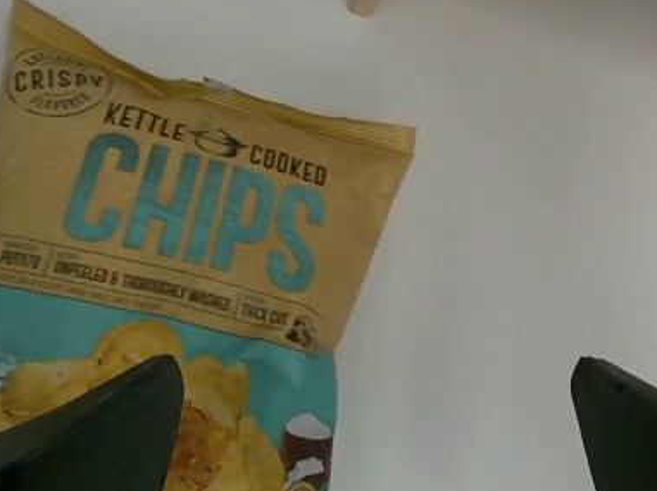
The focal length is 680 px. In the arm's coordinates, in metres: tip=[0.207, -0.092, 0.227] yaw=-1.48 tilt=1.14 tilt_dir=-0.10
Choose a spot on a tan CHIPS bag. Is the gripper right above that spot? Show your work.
Tan CHIPS bag: at (190, 221)
Spot straight below the gripper: (250, 411)
Offset right in the picture ~ -0.031 m
Offset up in the picture ~ 0.081 m
Picture right, in the arm's axes = (cos(yaw), sin(yaw)) = (cos(-1.48), sin(-1.48)) = (0.091, -0.996)
Picture up, in the arm's axes = (-sin(yaw), cos(yaw)) = (0.996, 0.091)
Move = offset right * picture right + offset up * picture up = -0.031 * (0.091, -0.996) + 0.081 * (0.996, 0.091) = (0.078, 0.038) m
Target = tip + move = (0.207, -0.092) + (0.078, 0.038) = (0.285, -0.054) m
Length of the move = sqrt(0.078**2 + 0.038**2) = 0.087 m
Lined up (within 0.02 m)? 0.087 >= 0.02, so no
